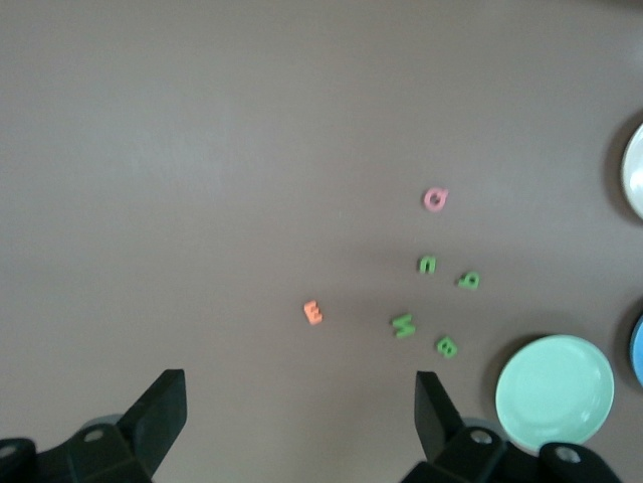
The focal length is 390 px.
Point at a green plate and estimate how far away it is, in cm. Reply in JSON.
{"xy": [555, 391], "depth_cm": 65.7}
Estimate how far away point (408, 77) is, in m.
0.587
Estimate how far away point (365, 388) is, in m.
0.645
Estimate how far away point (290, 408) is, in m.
0.644
